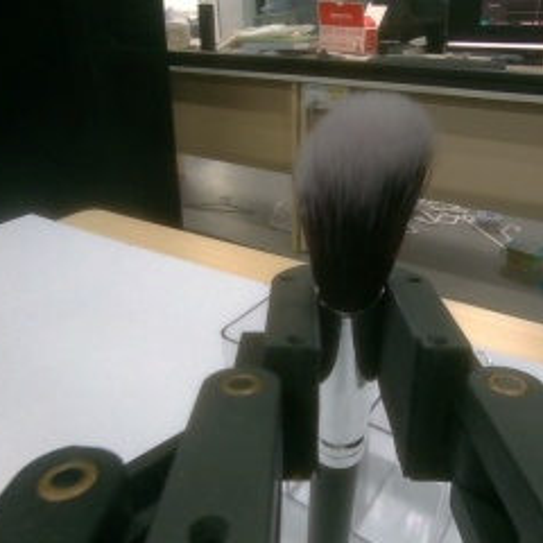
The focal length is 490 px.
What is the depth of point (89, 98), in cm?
141.9
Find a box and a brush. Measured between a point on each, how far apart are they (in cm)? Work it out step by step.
Box: at (351, 37), depth ≈ 179.4 cm
Brush: at (363, 168), depth ≈ 5.8 cm
Offset in the image plane ≈ 86.5 cm
Depth offset = 179.4 − 5.8 = 173.6 cm
Distance = √(offset in the image plane² + depth offset²) = √(86.5² + 173.6²) = 194.0 cm
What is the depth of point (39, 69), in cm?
124.0
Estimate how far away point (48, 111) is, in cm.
127.5
